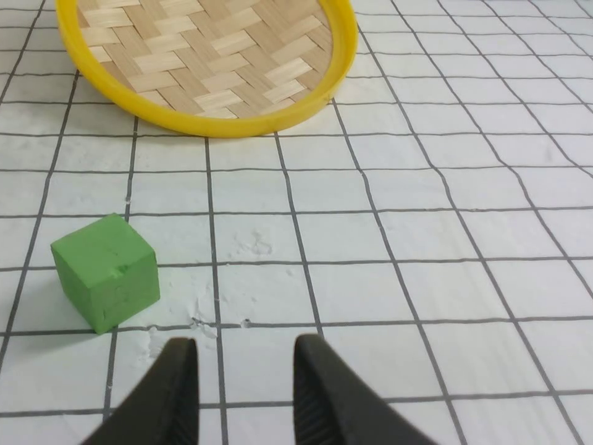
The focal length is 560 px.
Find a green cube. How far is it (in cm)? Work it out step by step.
Position in the image: (104, 257)
Edges: (83, 228), (134, 313)
Span in the image = √((134 − 83)² + (313 − 228)²) = 99 px
Real span ≈ 4.6 cm
Distance from the camera = focal length × real span / span in the image = 560 × 4.6 / 99 = 26.0 cm
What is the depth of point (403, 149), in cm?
37.0
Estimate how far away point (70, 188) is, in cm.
33.1
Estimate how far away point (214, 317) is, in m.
0.27
